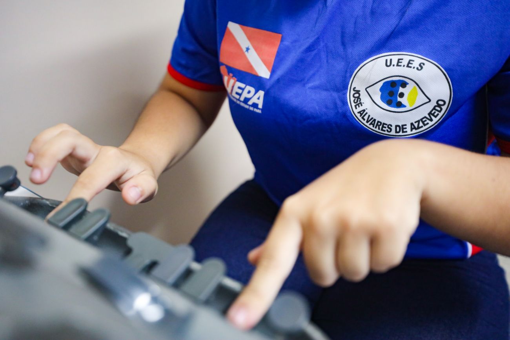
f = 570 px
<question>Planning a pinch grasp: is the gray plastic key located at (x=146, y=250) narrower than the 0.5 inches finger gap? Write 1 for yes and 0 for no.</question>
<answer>0</answer>
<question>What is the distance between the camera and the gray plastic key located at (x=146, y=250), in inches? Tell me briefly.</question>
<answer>Its depth is about 13.2 inches.</answer>
